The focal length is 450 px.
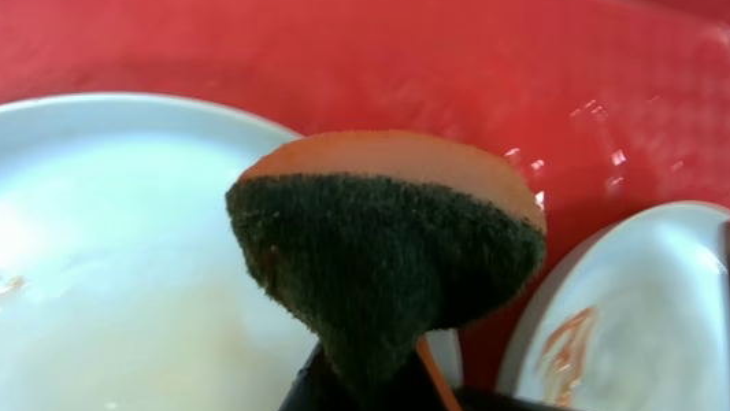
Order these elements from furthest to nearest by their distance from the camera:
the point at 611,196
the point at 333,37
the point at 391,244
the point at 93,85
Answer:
the point at 611,196 > the point at 333,37 > the point at 93,85 > the point at 391,244

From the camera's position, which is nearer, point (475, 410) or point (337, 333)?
point (337, 333)

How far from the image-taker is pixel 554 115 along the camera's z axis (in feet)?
0.599

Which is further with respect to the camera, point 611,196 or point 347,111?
point 611,196

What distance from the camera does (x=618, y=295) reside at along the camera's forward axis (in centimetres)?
19.6

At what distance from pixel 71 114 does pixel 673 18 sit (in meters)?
0.251

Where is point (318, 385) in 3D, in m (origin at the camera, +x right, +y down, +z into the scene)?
(-0.007, 0.028, 0.069)

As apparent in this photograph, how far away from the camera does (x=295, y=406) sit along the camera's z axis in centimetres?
6.4

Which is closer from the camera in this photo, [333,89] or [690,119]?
[333,89]

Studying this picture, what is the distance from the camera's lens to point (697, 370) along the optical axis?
0.219m

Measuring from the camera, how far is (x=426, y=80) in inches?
6.34

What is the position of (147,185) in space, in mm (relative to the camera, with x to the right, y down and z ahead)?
(-62, -6, 126)

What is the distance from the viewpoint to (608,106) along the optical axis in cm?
19.3

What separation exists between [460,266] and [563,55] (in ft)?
0.484

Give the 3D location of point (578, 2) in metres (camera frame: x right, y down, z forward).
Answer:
(0.091, -0.087, 0.186)

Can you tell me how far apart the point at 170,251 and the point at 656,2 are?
0.232 m

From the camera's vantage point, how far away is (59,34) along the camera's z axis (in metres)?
0.121

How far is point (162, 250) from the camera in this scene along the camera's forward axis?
0.425ft

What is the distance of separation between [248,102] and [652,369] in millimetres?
214

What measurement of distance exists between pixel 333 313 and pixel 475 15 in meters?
0.139

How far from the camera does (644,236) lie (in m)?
0.188

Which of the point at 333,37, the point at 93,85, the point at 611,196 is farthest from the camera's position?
the point at 611,196

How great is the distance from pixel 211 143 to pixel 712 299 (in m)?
0.246
